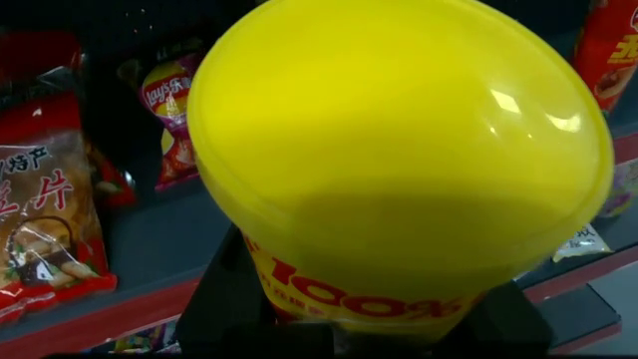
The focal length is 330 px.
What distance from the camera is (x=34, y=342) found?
35.6 centimetres

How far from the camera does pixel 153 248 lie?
15.99 inches

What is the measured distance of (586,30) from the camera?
381mm

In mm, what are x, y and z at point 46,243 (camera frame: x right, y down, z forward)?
(-308, 66, 363)

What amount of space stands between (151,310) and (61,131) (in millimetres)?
266

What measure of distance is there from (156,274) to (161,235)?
0.203 feet

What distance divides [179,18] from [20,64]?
21.7cm

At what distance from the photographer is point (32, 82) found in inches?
17.29

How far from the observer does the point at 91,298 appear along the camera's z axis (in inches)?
14.39

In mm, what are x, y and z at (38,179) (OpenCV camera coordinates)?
(-341, -6, 391)

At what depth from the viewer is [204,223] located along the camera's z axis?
0.426 m

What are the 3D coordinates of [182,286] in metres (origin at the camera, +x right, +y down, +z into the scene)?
(-0.153, 0.113, 0.361)

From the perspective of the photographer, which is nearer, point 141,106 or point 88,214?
point 88,214

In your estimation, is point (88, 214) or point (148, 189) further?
point (148, 189)

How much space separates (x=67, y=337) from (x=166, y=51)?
1.237 ft

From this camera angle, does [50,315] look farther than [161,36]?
No

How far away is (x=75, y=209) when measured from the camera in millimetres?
392

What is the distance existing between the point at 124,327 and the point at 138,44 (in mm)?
384

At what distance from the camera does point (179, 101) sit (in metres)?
0.443

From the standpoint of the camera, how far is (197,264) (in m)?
0.376

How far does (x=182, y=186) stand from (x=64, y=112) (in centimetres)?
17.9
